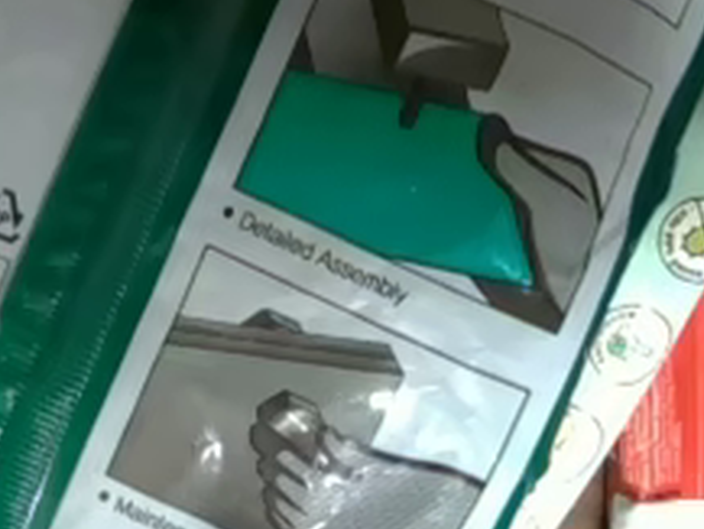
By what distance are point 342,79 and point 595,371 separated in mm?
60

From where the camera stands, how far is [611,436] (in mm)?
172

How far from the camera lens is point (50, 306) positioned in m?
0.154

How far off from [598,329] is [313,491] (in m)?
0.048

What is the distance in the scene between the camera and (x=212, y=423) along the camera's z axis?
0.507ft

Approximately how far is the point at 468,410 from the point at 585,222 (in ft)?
0.103

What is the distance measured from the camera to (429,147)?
147mm

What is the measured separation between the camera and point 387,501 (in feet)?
0.511

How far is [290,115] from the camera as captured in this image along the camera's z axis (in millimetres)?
147

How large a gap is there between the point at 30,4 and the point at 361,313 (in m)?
0.066

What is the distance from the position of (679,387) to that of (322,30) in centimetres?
9.0

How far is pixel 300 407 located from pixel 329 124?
0.041 meters

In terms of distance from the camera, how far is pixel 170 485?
0.156 meters

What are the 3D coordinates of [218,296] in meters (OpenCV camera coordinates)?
(-0.020, 0.005, 0.152)

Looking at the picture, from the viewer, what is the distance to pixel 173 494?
0.157 metres

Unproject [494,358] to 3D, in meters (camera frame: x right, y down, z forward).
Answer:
(0.020, 0.013, 0.152)

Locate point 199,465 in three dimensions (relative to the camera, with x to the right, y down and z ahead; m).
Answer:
(-0.023, 0.029, 0.156)

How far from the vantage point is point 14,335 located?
154 millimetres
